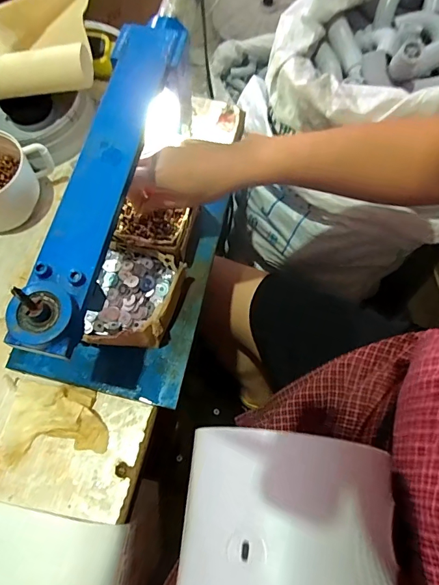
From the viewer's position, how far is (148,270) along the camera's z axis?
48.5 centimetres

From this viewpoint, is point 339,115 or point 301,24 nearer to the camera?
point 339,115

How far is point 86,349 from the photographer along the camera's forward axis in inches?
18.51

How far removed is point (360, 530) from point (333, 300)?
0.441m

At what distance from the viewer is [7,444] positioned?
44.7 centimetres

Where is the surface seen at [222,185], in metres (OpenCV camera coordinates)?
(0.002, -0.110, 0.436)

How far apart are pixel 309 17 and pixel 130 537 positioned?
656mm

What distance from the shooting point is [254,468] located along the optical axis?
27.9cm

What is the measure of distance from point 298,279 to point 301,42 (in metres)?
0.412

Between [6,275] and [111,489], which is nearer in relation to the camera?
[111,489]

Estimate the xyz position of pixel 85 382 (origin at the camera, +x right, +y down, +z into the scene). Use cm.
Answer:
(-15.1, 10.2, 46.0)

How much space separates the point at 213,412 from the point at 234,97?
0.914m

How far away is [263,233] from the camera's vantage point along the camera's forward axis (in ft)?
2.565

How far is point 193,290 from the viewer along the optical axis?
50.6cm

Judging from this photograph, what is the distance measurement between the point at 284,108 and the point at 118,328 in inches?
14.00

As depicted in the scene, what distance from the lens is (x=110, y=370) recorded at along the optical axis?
46.6cm

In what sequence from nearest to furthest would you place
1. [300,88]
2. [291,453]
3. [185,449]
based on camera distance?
[291,453] < [300,88] < [185,449]

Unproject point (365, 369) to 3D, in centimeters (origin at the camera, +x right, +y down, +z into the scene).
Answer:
(18.3, 9.8, 54.7)

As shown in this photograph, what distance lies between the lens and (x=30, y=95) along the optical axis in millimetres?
554

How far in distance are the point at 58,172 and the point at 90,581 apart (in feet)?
1.628

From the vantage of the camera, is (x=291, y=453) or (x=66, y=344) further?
(x=66, y=344)

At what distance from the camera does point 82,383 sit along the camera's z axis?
0.460 meters

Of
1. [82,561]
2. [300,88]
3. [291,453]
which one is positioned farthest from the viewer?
[300,88]
